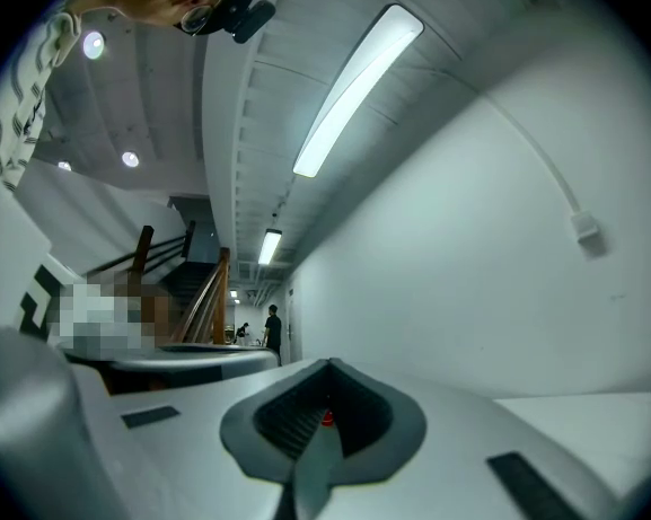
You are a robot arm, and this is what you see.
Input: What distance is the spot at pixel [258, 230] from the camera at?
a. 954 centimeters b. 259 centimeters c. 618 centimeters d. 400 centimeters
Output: b
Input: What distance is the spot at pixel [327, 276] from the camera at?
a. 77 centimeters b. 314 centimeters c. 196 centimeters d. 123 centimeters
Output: c
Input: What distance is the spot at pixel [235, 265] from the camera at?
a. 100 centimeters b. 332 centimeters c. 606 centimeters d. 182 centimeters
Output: b
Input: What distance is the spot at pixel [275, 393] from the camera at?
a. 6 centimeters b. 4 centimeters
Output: a
